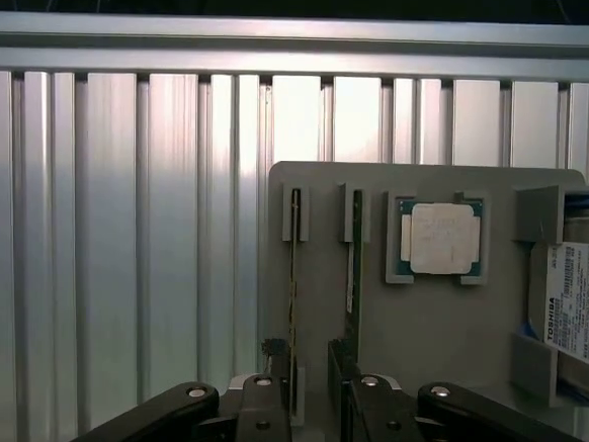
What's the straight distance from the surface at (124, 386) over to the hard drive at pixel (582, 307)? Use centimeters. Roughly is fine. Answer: 27
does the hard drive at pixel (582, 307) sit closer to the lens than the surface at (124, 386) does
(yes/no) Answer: Yes.
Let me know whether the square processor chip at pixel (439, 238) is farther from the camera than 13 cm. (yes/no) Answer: Yes.
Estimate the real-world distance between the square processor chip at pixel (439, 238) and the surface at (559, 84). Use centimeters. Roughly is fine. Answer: 14
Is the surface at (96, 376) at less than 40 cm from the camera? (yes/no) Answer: Yes.
